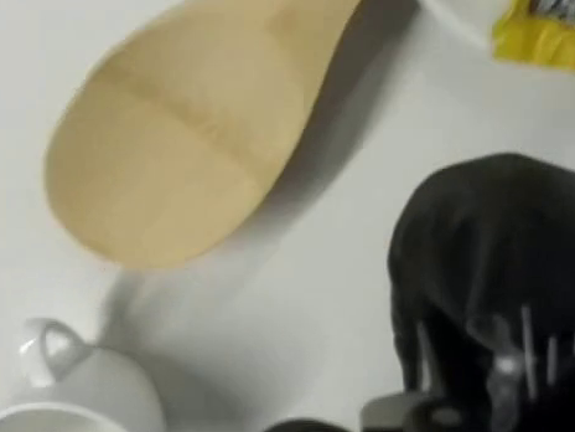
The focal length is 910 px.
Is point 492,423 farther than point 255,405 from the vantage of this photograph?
No

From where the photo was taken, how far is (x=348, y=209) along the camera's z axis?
29.4cm

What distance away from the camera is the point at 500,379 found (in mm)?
145

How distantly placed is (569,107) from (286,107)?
85 mm

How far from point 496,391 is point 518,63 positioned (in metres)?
0.142

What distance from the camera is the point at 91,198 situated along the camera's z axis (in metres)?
0.267

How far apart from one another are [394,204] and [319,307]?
4.9 centimetres

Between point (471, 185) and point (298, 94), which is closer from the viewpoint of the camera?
point (471, 185)

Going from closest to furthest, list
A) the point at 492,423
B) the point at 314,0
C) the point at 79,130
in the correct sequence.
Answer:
1. the point at 492,423
2. the point at 314,0
3. the point at 79,130

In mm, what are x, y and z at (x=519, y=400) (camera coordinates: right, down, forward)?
(38, 30, 144)

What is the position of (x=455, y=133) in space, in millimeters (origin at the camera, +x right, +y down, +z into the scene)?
(51, -25, 276)

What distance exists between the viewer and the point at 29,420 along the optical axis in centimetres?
32.6

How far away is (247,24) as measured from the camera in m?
0.240

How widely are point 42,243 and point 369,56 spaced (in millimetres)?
131

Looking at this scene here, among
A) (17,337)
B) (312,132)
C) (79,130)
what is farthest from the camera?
(17,337)

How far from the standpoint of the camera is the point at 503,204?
0.155 m

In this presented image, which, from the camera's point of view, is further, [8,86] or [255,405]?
[255,405]

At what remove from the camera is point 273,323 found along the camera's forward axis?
322 millimetres

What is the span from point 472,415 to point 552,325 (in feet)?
0.086

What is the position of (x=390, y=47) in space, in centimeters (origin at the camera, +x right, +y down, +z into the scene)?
(3.0, -4.9, 26.5)

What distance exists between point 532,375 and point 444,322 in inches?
0.76

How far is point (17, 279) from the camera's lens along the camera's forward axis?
0.326 metres

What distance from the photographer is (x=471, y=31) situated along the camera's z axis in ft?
0.819
